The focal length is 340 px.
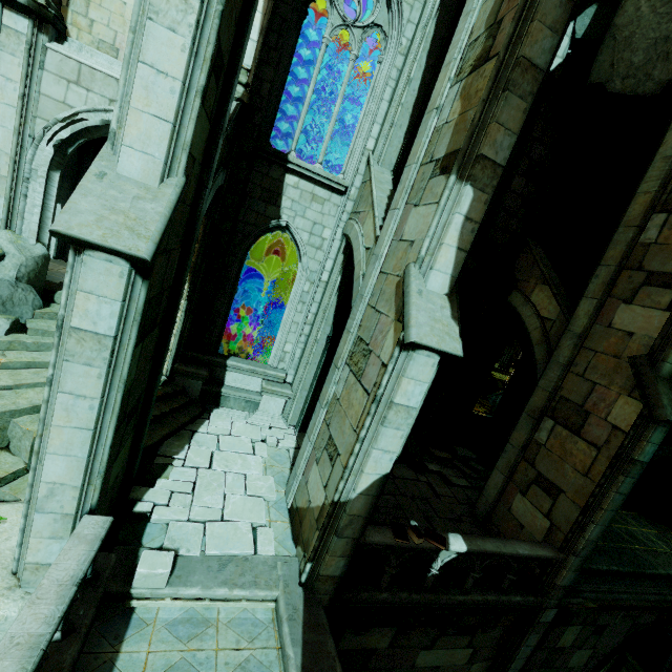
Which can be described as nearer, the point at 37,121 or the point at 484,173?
the point at 484,173

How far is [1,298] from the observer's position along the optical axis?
25.4 ft

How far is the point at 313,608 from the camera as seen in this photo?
568 centimetres

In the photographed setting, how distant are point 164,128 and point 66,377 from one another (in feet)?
10.1

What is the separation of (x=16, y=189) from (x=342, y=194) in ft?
26.0

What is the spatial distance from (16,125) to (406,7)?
9792 millimetres

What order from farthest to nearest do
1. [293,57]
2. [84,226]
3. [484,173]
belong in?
[293,57] → [484,173] → [84,226]

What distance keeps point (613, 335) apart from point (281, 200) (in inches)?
357

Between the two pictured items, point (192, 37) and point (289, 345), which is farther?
point (289, 345)

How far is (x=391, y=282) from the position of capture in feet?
19.7

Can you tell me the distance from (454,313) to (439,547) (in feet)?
14.9

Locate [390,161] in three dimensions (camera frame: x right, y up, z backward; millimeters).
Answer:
(1513, 4890, -9398)

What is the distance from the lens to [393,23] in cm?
902

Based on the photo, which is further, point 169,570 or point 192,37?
point 169,570

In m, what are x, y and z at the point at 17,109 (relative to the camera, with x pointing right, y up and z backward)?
(-6.86, 4.87, -7.23)

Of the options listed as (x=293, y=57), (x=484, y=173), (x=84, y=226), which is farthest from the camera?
(x=293, y=57)

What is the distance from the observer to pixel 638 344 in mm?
7316

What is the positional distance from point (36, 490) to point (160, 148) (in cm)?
459

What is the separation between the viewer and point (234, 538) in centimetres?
639

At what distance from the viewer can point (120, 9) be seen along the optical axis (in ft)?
25.0

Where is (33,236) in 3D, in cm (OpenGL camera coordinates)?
(-735, 241, -816)

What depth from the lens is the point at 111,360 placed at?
4031mm

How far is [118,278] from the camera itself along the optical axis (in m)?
3.74
